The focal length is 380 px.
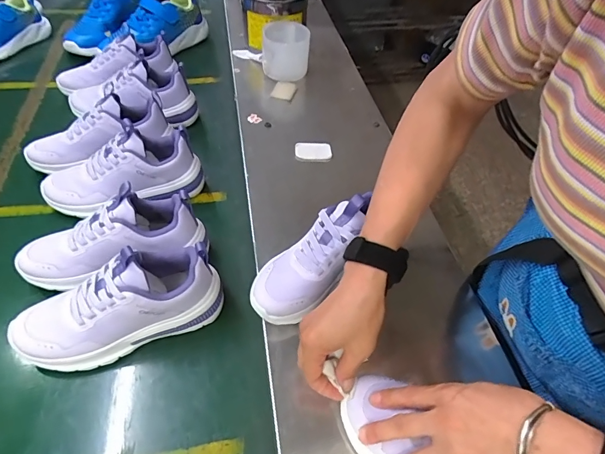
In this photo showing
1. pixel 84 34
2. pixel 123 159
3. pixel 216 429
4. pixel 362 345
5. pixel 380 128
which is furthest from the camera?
pixel 84 34

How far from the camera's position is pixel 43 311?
401 millimetres

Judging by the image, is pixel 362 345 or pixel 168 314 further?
pixel 168 314

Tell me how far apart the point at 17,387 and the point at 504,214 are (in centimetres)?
157.4

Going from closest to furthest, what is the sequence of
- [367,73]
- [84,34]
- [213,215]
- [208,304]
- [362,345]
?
1. [362,345]
2. [208,304]
3. [213,215]
4. [84,34]
5. [367,73]

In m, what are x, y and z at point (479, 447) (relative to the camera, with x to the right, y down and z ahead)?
(0.124, 0.154, 0.266)

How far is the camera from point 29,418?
379 mm

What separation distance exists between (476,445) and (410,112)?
0.277 m

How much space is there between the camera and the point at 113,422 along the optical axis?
0.386 m

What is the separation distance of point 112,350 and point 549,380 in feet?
1.494

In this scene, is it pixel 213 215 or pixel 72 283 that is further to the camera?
pixel 213 215

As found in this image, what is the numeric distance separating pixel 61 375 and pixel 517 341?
19.50 inches

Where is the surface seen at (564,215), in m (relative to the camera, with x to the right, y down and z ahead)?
(0.164, -0.007, 0.239)

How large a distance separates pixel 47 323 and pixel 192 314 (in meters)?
0.142

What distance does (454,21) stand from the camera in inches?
76.25

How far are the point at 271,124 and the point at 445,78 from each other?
392 millimetres

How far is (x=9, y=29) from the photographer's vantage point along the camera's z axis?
777mm

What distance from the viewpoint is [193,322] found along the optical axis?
16.95 inches

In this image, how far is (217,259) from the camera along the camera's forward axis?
523mm

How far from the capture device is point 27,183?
564 mm

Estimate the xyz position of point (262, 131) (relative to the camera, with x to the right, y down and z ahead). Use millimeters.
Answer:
(-69, -166, 664)

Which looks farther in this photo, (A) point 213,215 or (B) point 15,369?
(A) point 213,215

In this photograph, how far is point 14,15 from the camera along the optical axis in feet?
2.526
